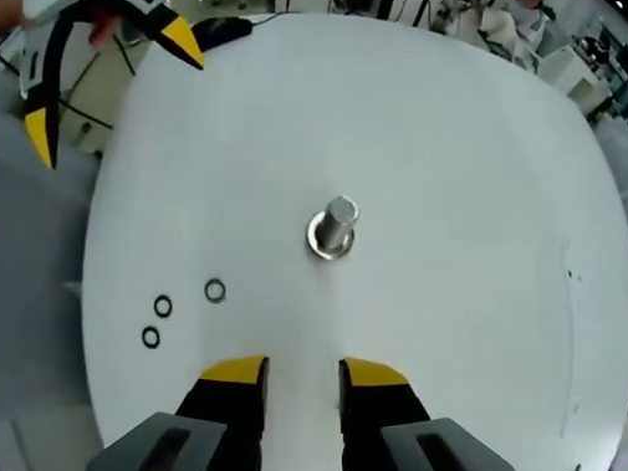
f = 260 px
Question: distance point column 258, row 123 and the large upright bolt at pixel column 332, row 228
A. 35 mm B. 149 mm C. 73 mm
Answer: B

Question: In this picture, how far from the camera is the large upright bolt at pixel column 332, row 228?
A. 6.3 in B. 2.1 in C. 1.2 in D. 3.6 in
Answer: A

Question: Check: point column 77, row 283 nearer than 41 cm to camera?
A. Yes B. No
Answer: A

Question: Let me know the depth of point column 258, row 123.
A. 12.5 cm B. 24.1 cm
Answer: B

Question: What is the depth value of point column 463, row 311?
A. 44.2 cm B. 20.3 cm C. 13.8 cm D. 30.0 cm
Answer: B

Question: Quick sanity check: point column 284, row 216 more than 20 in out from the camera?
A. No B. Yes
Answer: A

